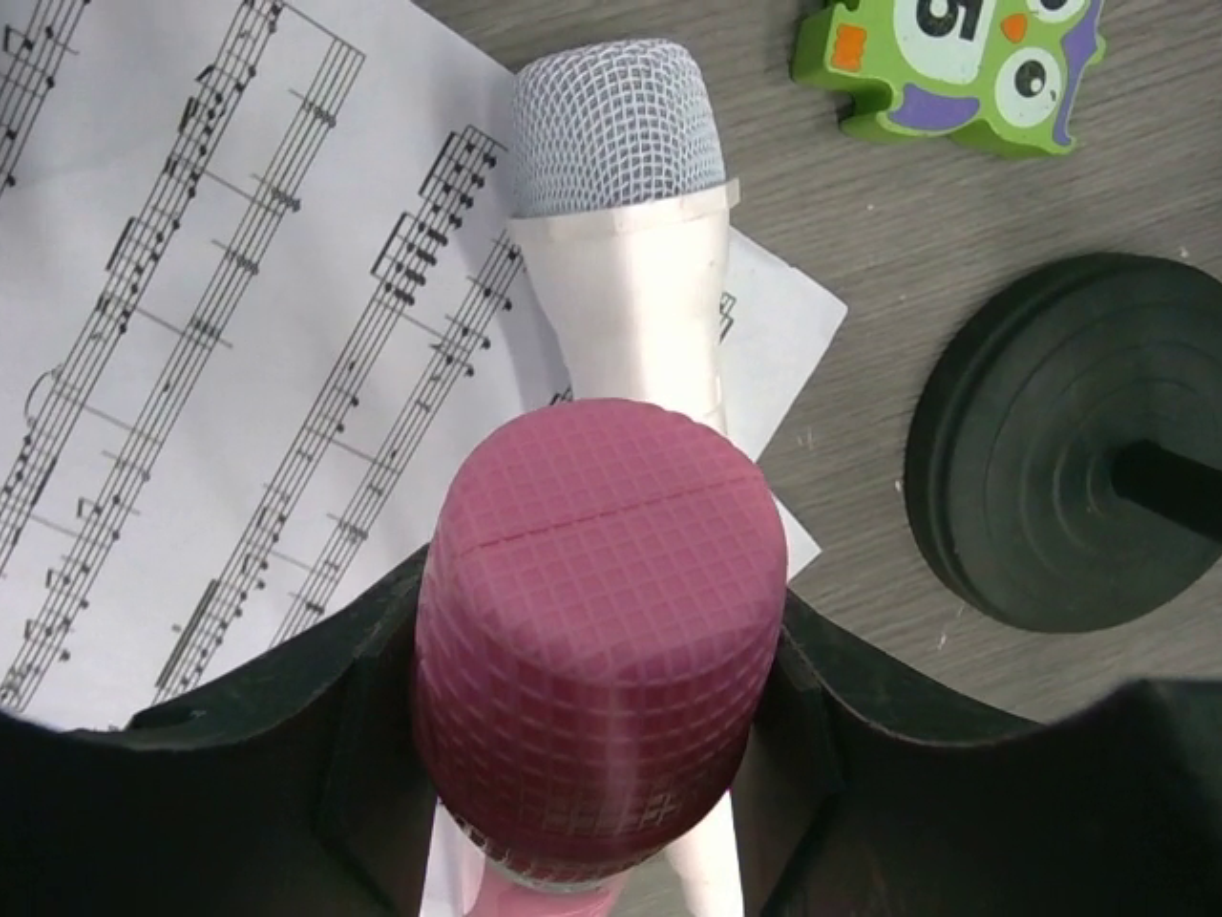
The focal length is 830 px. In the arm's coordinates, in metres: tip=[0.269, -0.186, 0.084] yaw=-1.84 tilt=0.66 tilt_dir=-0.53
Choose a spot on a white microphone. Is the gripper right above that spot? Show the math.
White microphone: pixel (627, 249)
Going straight down, the gripper lands at: (581, 562)
Gap right in the picture ≈ 0.013 m
Gap up in the picture ≈ 0.055 m
Picture right, in the arm's axes = (cos(yaw), sin(yaw)) = (cos(-1.84), sin(-1.84)) = (-0.266, -0.964)
Picture up, in the arm's axes = (-sin(yaw), cos(yaw)) = (0.964, -0.266)
Move = gap right × picture right + gap up × picture up = 0.013 × (-0.266, -0.964) + 0.055 × (0.964, -0.266) = (0.050, -0.027) m
New position = tip + move = (0.269, -0.186) + (0.050, -0.027) = (0.319, -0.213) m
Length of the move = √(0.050² + (-0.027)²) = 0.057 m
Lined up (within 0.02 m)? 0.057 ≥ 0.02, so no
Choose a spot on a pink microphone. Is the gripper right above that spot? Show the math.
Pink microphone: pixel (600, 612)
Going straight down, the gripper lands at: (581, 562)
Gap right in the picture ≈ -0.011 m, ignoring height (the point only appears right of the landing spot because of the viewpoint)
Gap up in the picture ≈ 0.022 m, ignoring height (the point only appears below the landing spot because of the viewpoint)
Picture right, in the arm's axes = (cos(yaw), sin(yaw)) = (cos(-1.84), sin(-1.84)) = (-0.266, -0.964)
Picture up, in the arm's axes = (-sin(yaw), cos(yaw)) = (0.964, -0.266)
Move = gap right × picture right + gap up × picture up = -0.011 × (-0.266, -0.964) + 0.022 × (0.964, -0.266) = (0.024, 0.005) m
New position = tip + move = (0.269, -0.186) + (0.024, 0.005) = (0.293, -0.181) m
Length of the move = √(0.024² + 0.005²) = 0.025 m
Lined up (within 0.02 m)? 0.025 ≥ 0.02, so no
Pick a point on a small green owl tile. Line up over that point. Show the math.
Small green owl tile: pixel (951, 69)
Going straight down, the gripper lands at: (581, 562)
Gap right in the picture ≈ 0.095 m
Gap up in the picture ≈ 0.097 m
Picture right, in the arm's axes = (cos(yaw), sin(yaw)) = (cos(-1.84), sin(-1.84)) = (-0.266, -0.964)
Picture up, in the arm's axes = (-sin(yaw), cos(yaw)) = (0.964, -0.266)
Move = gap right × picture right + gap up × picture up = 0.095 × (-0.266, -0.964) + 0.097 × (0.964, -0.266) = (0.068, -0.117) m
New position = tip + move = (0.269, -0.186) + (0.068, -0.117) = (0.337, -0.303) m
Length of the move = √(0.068² + (-0.117)²) = 0.135 m
Already lined up (within 0.02 m)? 0.135 ≥ 0.02, so no
